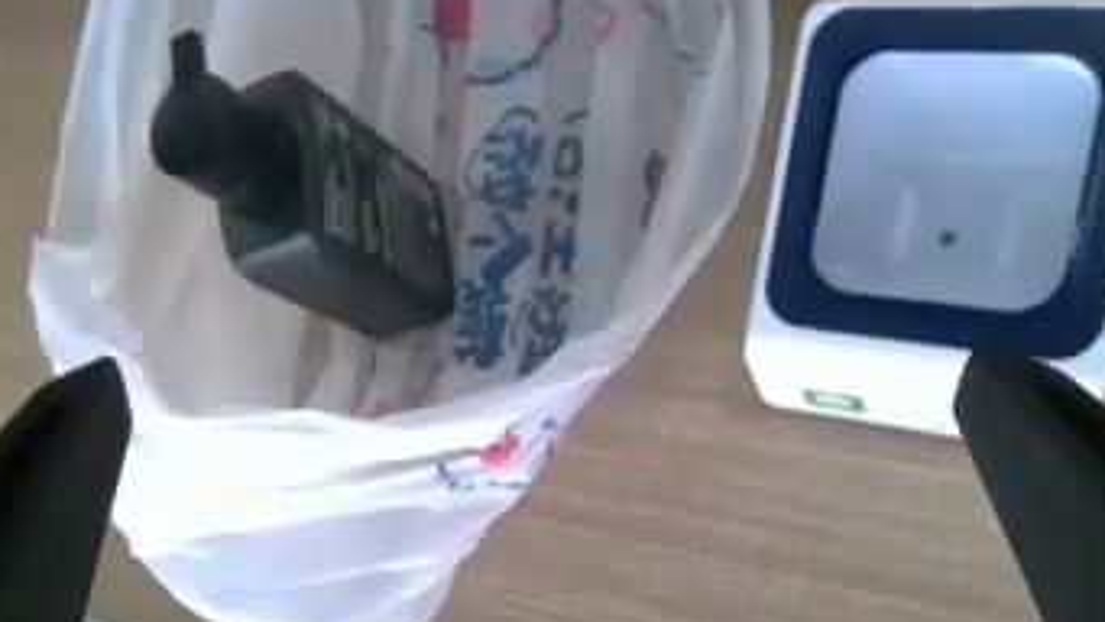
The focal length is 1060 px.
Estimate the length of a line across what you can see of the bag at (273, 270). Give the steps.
True size ≈ 22.6 cm
Endpoints: (34, 270), (691, 270)
Size in the image = 691 - 34 = 657 px
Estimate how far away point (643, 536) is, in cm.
37.0
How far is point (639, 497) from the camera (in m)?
0.372
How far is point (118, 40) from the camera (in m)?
0.392
